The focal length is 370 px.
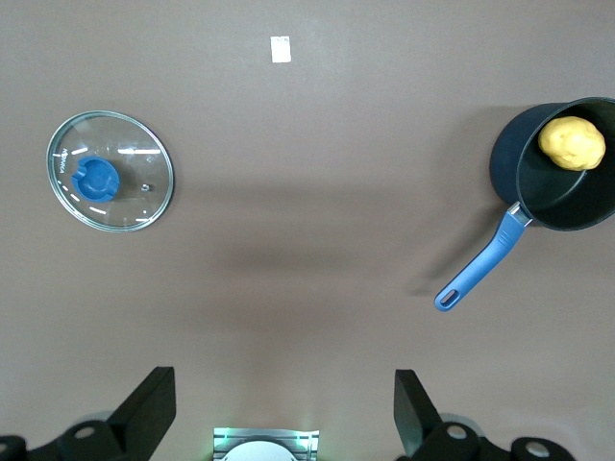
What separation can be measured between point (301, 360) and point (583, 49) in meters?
0.619

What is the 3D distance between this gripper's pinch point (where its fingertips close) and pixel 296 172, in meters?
0.399

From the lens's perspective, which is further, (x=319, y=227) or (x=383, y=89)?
(x=319, y=227)

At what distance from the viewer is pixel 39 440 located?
2.189 feet

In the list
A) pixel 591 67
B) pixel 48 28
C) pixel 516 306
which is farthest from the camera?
pixel 516 306

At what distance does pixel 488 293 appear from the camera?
2.005 ft

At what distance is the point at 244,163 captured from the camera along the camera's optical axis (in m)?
0.526

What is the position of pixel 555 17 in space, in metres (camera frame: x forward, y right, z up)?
(0.484, 0.321, 0.284)

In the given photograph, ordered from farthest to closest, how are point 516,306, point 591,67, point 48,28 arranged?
point 516,306
point 591,67
point 48,28

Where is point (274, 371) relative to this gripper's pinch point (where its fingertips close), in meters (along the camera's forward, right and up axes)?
(0.477, -0.052, -0.173)

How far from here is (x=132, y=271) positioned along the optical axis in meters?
0.570

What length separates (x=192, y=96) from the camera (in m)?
0.495

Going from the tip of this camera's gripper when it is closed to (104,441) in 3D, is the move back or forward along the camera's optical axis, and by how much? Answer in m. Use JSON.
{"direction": "back", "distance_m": 0.065}

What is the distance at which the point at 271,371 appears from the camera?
2.102ft

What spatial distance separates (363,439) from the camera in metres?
0.699

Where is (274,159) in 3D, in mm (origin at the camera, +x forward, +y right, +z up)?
(527, -51, 106)

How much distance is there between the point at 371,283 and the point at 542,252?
0.915ft

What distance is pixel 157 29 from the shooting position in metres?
0.467

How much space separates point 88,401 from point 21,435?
0.474 ft

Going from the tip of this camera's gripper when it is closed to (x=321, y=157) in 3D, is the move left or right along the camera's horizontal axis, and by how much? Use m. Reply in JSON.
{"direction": "right", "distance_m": 0.026}

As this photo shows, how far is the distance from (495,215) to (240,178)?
1.274 ft

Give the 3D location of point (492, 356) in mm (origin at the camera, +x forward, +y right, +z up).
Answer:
(653, 321, -216)

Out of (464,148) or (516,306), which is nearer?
(464,148)

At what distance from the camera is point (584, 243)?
1.936ft

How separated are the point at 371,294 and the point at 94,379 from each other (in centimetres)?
49.2

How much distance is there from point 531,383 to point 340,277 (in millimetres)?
422

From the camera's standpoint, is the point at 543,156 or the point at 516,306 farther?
the point at 516,306
